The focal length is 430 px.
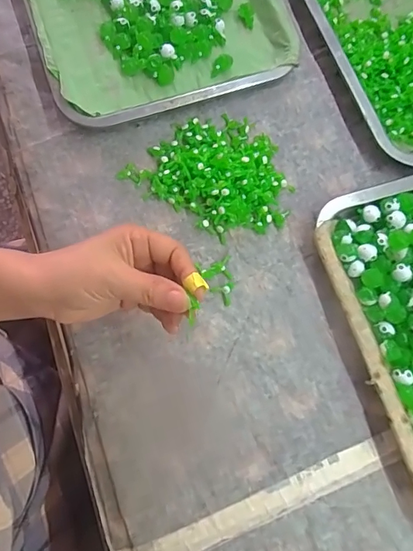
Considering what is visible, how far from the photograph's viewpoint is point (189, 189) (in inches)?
14.90

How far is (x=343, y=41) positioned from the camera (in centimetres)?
41.5

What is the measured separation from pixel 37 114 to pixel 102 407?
264 millimetres

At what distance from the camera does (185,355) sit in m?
0.370

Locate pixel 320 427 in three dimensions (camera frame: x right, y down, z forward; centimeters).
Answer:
(8.6, 11.2, 37.6)

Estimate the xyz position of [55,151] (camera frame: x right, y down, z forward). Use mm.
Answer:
(-140, -115, 375)

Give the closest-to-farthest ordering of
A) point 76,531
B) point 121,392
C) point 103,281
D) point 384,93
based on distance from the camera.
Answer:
point 103,281
point 121,392
point 384,93
point 76,531

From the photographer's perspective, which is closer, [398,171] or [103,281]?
[103,281]

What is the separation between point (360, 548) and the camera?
0.369 m

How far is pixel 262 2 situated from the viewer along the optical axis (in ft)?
1.343

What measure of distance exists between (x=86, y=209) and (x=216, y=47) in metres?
0.210

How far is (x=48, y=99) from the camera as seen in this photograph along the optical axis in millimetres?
378

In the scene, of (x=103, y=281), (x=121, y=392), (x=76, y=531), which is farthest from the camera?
(x=76, y=531)

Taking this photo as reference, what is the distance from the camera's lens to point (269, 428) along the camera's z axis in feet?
1.215

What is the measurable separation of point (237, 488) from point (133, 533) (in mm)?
82

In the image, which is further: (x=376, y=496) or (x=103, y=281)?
(x=376, y=496)

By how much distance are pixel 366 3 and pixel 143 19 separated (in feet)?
0.779

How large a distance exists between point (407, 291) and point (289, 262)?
0.303 feet

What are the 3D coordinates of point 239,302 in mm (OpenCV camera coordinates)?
(26, 19, 380)

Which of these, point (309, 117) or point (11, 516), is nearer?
point (11, 516)

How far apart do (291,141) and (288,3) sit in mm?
158

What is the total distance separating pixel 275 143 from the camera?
1.319ft

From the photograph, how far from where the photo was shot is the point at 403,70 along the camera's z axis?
401 mm
